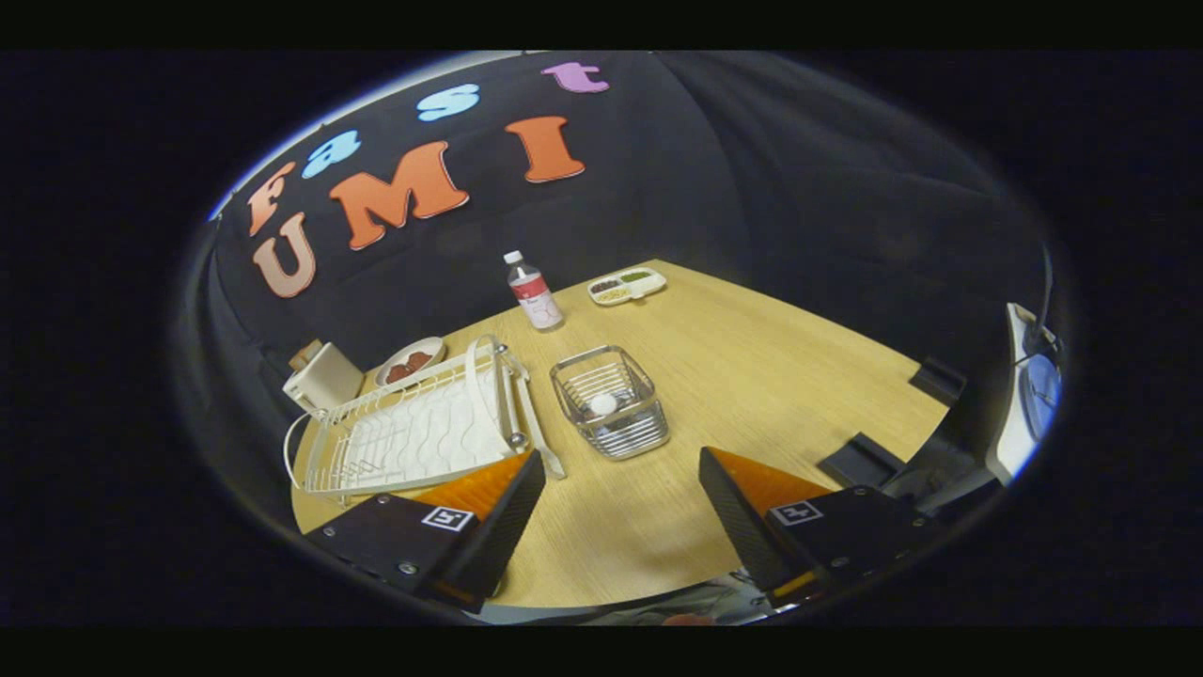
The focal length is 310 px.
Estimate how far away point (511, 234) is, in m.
0.681
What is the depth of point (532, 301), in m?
0.522
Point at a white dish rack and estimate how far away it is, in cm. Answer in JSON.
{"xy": [432, 426], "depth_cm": 38.5}
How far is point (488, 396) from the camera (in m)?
0.407
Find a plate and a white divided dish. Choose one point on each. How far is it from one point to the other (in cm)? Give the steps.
Plate: pixel (432, 341), depth ≈ 65.4 cm
White divided dish: pixel (632, 290), depth ≈ 60.9 cm
Gap in the image plane ≈ 48.4 cm
Depth gap = 65.4 - 60.9 = 4.5 cm
Total distance = √(gap in the image plane² + depth gap²) = √(48.4² + 4.5²) = 48.6 cm
